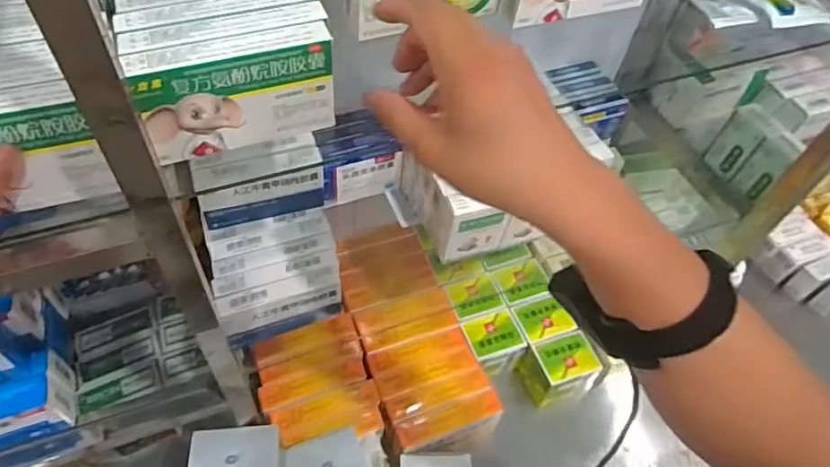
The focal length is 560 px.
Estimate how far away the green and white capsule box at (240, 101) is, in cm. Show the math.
Opposite edges: (133, 105), (333, 69)
True size ≈ 13.2 cm
Size in the image = sqrt((333 - 133)^2 + (105 - 69)^2) = 203 px
Distance = focal length * true size / size in the image = 560 * 13.2 / 203 = 36.4 cm
